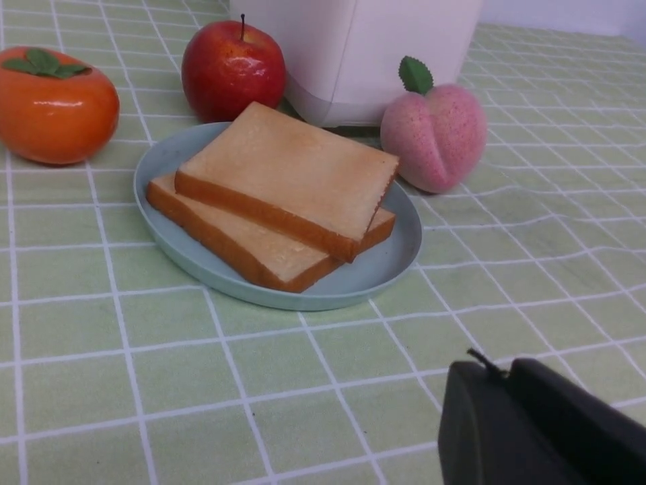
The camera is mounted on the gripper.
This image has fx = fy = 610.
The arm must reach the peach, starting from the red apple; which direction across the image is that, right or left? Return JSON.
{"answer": "right"}
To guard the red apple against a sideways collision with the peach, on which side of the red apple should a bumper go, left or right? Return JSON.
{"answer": "right"}
